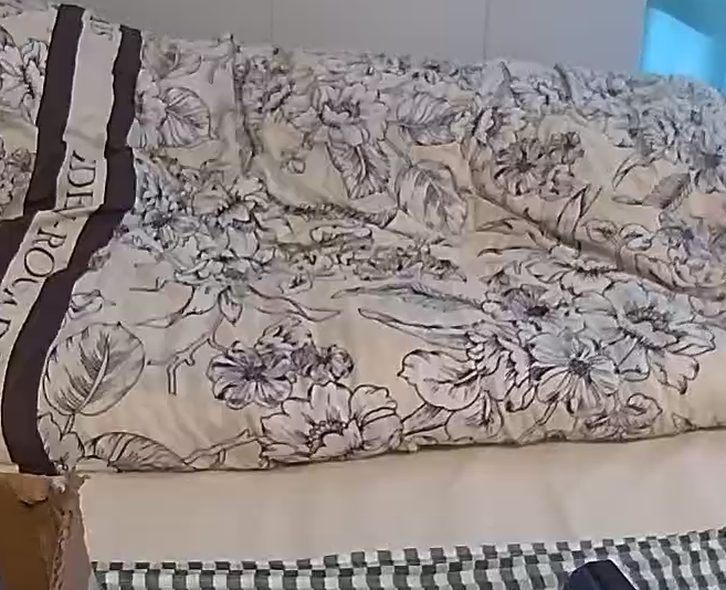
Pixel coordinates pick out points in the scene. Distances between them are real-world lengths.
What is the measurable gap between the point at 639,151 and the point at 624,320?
272 mm

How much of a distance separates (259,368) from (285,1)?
837 millimetres

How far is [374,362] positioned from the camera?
55.0cm

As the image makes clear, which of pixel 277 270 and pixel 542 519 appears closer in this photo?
pixel 542 519

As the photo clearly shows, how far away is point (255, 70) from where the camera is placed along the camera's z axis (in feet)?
3.07

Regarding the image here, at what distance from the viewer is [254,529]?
1.562 ft

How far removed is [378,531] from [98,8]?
1.05m

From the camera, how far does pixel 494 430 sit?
54.6cm

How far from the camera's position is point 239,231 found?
0.76 metres

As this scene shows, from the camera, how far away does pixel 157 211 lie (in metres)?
0.77

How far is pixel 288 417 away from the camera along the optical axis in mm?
520

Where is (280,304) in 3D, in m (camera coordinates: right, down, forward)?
(-0.077, 0.009, 0.628)

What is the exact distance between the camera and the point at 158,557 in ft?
1.45

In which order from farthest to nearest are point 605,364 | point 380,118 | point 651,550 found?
point 380,118 > point 605,364 > point 651,550

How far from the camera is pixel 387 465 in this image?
547 mm

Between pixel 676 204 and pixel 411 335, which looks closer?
pixel 411 335

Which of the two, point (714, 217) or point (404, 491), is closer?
point (404, 491)

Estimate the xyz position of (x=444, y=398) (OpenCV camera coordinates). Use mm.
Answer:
(66, 81, 537)

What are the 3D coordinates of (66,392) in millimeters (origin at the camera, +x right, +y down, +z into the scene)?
(-240, 77, 513)

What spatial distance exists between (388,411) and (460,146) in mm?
413

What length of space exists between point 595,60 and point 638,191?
2.065 feet

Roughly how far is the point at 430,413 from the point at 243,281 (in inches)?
9.83

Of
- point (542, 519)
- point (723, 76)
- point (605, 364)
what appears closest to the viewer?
point (542, 519)
